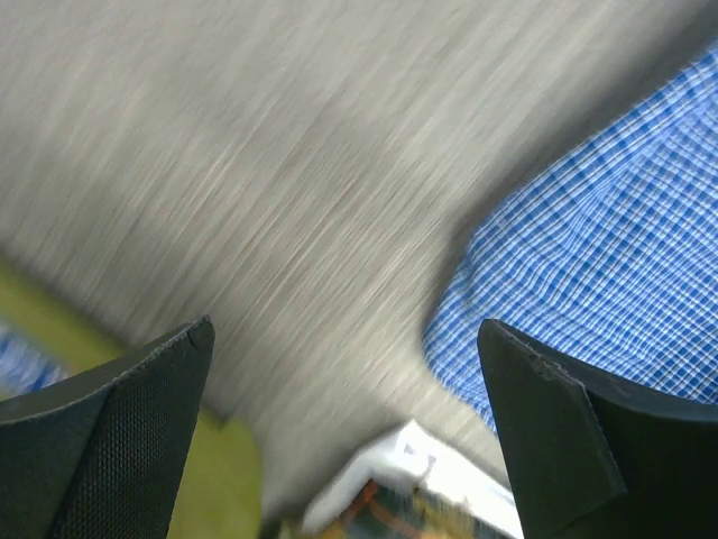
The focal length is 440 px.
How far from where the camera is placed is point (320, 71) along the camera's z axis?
235 mm

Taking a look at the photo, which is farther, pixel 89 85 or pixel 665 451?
pixel 89 85

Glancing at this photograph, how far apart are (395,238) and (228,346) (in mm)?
125

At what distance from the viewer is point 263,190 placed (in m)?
0.252

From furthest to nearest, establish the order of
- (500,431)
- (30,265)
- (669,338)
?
(30,265) > (669,338) > (500,431)

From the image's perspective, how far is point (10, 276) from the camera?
10.49 inches

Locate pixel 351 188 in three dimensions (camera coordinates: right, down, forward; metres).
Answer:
(-0.005, -0.047, 0.246)

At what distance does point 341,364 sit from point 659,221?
18.8 centimetres

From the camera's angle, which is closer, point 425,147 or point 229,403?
point 425,147

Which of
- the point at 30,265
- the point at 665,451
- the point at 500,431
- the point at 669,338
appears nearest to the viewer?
the point at 665,451

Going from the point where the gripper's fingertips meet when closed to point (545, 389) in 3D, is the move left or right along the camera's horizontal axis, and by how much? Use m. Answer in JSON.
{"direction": "right", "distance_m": 0.046}

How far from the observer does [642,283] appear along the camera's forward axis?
0.743ft

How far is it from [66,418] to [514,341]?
0.337 feet

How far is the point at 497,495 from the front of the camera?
26.6 cm

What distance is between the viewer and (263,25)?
0.233m

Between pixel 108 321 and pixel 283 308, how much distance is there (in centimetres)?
11.7

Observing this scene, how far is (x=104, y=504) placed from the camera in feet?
0.271

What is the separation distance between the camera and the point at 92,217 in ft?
0.873

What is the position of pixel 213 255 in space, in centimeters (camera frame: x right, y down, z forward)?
(-8.8, -1.0, 26.4)

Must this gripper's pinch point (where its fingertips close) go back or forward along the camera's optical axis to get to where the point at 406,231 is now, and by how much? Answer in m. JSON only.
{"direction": "forward", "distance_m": 0.100}

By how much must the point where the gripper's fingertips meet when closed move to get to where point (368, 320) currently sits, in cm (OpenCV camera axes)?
(0.8, 1.1, 11.4)

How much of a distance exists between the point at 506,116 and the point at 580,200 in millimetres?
59

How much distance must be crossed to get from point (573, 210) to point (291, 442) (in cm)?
21.9

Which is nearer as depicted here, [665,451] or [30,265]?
[665,451]

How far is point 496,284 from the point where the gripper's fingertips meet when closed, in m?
0.105

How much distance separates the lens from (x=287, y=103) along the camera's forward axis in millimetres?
240

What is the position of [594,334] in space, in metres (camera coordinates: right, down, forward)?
(0.125, 0.033, 0.234)
